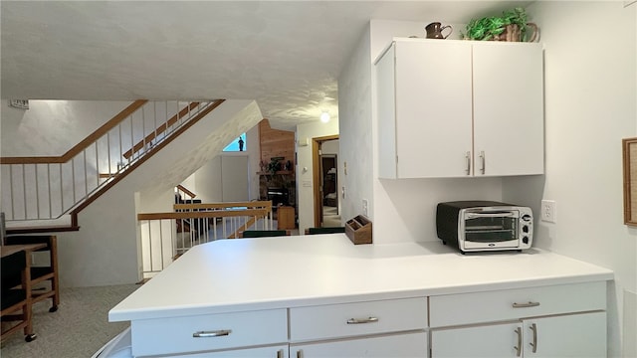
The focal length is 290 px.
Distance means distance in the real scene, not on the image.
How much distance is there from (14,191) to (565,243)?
609cm

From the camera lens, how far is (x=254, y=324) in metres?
1.12

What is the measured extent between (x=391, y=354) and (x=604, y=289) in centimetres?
106

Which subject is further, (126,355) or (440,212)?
(440,212)

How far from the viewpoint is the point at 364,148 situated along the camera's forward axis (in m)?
2.08

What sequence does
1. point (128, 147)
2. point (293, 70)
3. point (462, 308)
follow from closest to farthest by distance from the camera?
point (462, 308), point (293, 70), point (128, 147)

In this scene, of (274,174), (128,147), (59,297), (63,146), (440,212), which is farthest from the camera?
(274,174)

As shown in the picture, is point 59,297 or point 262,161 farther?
point 262,161

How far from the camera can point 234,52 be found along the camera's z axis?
2283 mm

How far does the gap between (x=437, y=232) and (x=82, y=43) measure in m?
2.86

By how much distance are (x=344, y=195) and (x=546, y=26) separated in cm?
192

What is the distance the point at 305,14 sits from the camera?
5.79ft

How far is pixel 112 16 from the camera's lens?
1.76 meters

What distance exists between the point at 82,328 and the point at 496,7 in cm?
422

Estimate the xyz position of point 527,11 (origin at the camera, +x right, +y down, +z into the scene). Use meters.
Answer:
(1.29, -1.04, 1.77)

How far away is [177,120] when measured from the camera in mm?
4301

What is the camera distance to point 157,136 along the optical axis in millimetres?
4312

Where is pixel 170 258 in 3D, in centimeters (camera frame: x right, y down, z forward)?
(-263, 141, 511)

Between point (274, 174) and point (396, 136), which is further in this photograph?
point (274, 174)

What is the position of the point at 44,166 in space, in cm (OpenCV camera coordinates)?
(-424, -19, 444)

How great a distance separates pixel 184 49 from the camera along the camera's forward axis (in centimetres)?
222

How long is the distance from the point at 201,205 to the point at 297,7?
392cm

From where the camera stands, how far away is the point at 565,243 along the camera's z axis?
5.15 ft
